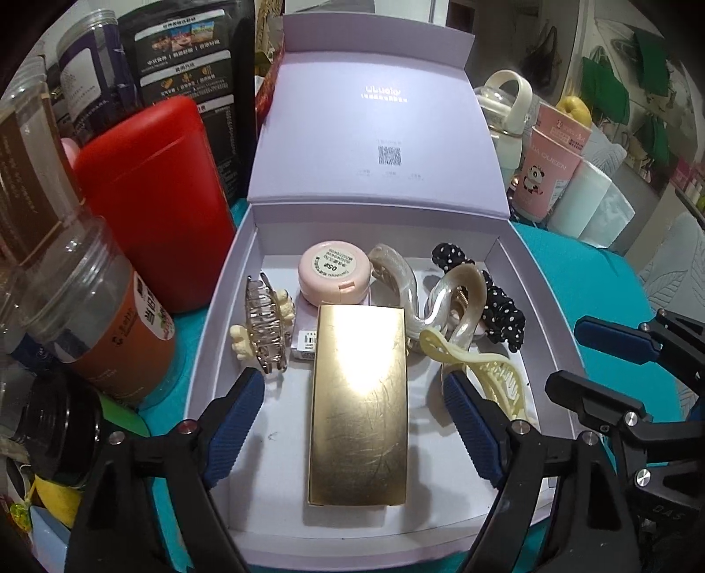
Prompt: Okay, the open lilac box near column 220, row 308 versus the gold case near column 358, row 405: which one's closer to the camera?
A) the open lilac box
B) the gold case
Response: B) the gold case

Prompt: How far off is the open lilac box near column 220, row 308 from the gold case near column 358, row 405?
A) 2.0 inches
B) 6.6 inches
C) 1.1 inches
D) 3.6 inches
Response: D) 3.6 inches

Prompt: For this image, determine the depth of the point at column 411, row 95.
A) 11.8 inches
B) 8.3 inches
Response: B) 8.3 inches

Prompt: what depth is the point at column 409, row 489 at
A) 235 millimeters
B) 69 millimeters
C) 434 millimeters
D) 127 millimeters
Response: D) 127 millimeters

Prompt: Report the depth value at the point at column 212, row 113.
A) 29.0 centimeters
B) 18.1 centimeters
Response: B) 18.1 centimeters

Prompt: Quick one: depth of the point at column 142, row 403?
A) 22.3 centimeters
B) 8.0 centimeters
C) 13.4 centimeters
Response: C) 13.4 centimeters

